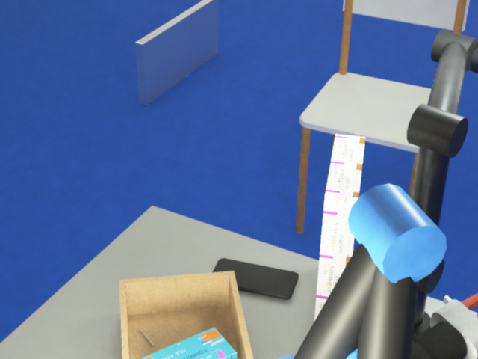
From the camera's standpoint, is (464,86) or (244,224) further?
(464,86)

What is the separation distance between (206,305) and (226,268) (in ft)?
0.371

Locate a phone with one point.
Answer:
[260,278]

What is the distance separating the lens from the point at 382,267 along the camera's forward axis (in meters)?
0.993

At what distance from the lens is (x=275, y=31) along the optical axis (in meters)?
4.545

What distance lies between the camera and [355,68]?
4163 millimetres

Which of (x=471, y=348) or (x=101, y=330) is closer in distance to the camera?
(x=471, y=348)

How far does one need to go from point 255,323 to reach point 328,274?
18.3 cm

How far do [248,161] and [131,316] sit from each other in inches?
77.57

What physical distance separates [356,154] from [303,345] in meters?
0.405

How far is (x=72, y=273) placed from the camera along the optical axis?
278.9 cm

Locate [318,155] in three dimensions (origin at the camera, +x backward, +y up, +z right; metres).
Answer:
(-3.455, 0.100, 0.328)

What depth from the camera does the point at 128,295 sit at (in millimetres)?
1454

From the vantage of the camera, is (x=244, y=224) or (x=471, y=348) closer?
(x=471, y=348)

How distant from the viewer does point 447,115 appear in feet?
3.945

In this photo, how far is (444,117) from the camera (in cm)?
120.0

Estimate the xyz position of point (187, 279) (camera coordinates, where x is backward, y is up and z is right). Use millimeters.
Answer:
(-1455, -173, -89)

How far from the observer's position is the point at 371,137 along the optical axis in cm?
267.1
